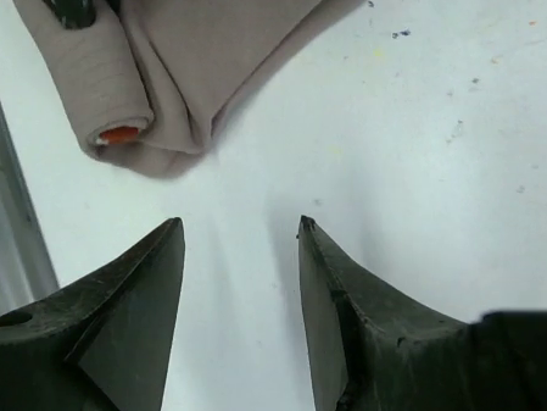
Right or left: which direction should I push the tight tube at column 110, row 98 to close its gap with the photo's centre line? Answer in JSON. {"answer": "right"}
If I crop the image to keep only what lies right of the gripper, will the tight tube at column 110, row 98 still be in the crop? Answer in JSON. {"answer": "no"}
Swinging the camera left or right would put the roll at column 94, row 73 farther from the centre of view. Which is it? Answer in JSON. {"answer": "right"}
